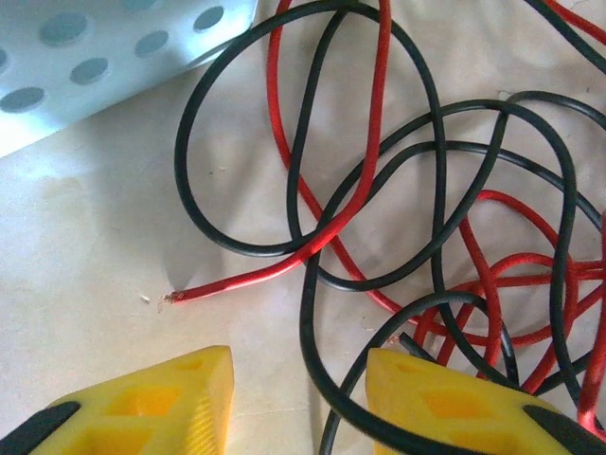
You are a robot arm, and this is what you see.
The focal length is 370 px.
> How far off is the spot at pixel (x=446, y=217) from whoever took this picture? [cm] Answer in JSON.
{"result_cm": 12.1}
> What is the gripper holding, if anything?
Nothing is held between its fingers
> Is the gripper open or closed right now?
The gripper is open.
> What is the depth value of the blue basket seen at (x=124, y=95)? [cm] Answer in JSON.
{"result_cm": 9.7}
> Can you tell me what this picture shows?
Tangled red and black wires lie on a pale surface, with yellow gripper fingers at the bottom and part of a light bluish object with rows of round holes or spots at the top left.
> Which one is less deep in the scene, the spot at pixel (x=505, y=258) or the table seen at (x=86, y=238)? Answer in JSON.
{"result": "table seen at (x=86, y=238)"}
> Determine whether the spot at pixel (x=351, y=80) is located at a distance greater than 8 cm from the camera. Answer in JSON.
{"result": true}
